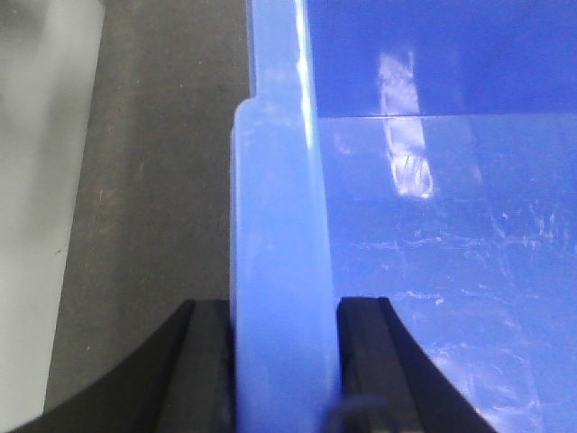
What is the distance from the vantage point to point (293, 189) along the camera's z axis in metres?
0.098

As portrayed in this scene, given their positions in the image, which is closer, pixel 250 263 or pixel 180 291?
pixel 250 263

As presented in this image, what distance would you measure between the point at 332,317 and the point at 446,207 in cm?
22.4

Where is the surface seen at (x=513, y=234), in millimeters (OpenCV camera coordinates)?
(152, 25, 287)

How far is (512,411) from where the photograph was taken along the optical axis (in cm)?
24.6

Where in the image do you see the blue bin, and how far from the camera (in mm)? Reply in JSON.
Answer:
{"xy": [450, 270], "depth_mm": 269}

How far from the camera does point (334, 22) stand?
0.755ft

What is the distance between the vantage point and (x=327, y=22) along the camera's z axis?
230mm

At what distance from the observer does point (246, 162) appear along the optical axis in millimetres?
101

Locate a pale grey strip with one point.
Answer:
[37,180]

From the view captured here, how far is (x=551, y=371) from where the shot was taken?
262mm

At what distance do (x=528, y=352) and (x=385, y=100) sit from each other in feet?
0.582

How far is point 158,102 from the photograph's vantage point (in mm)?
540

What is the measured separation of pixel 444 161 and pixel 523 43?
8.5 cm

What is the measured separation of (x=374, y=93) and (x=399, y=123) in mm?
35

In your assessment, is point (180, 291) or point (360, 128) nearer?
point (360, 128)

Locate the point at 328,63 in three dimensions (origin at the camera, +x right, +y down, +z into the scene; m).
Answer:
(0.030, -0.077, 0.259)

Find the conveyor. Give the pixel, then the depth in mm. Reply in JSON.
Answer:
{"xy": [153, 180], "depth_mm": 494}

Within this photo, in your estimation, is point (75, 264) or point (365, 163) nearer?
point (365, 163)

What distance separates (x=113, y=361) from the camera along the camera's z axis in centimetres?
41.3
